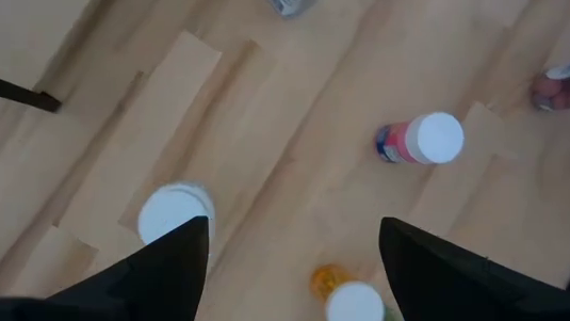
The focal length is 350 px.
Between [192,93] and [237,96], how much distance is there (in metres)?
0.04

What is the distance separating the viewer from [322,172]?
33.0 centimetres

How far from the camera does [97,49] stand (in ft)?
0.96

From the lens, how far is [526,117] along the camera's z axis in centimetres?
37.1

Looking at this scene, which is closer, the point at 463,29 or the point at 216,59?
the point at 216,59

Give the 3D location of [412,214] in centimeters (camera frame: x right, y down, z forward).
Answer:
(12.7, 5.4, 34.7)

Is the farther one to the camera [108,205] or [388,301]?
[388,301]

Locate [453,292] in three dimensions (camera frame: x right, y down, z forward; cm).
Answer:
(3.5, 2.8, 7.3)

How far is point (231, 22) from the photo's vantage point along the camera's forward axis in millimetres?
315

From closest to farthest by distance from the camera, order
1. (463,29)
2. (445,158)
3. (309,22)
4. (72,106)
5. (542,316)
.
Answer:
(542,316)
(445,158)
(72,106)
(309,22)
(463,29)

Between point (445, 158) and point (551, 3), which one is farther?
point (551, 3)

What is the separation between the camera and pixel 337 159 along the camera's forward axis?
1.093 feet

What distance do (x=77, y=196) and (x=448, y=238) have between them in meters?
0.36

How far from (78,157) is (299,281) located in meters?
0.23

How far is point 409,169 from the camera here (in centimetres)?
34.7

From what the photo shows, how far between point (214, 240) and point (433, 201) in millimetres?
219

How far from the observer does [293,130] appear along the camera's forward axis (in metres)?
0.33

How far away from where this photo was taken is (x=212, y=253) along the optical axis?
0.31 metres

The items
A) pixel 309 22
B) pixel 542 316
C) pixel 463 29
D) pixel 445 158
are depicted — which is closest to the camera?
pixel 542 316

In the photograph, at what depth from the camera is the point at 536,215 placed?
373mm

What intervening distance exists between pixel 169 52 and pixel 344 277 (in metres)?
0.25

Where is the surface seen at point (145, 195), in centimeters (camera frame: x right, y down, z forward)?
(-12.4, 3.1, 30.0)

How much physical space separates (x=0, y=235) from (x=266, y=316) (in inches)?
9.60
